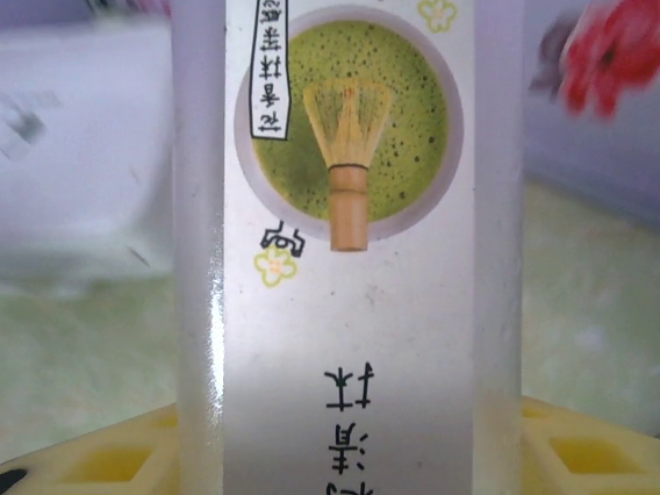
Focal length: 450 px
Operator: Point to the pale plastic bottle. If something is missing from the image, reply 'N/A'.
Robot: 348,308
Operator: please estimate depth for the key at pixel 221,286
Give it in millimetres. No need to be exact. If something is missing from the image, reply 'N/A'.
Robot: N/A
